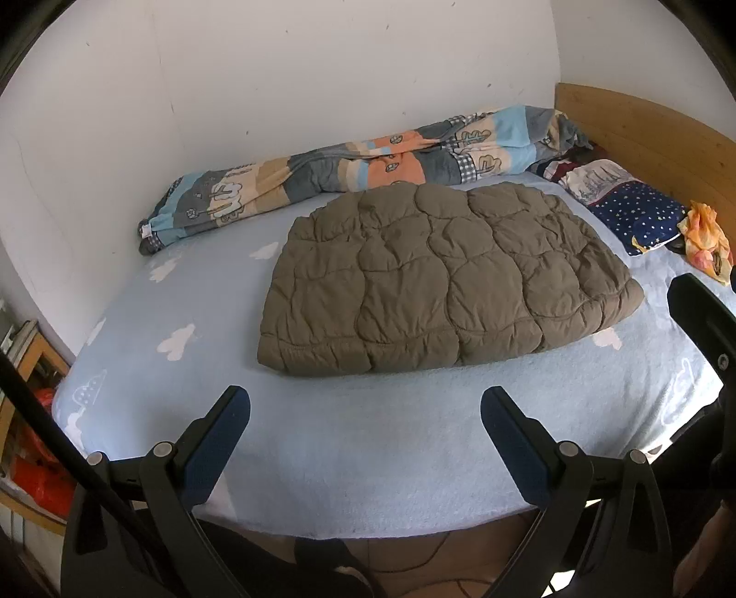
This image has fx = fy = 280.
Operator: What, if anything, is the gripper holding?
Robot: The gripper is not holding anything.
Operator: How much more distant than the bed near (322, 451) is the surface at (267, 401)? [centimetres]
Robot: 5cm.
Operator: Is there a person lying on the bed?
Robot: No, there is no person lying on the bed.
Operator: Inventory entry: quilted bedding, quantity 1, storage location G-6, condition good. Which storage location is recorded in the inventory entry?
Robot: Location G-6
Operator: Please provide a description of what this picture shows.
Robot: The picture shows a bed with a light blue sheet, on which a folded brown quilted item lies in front of a bunched patterned cover, with a wooden headboard to the right and gripper jaws in the foreground.
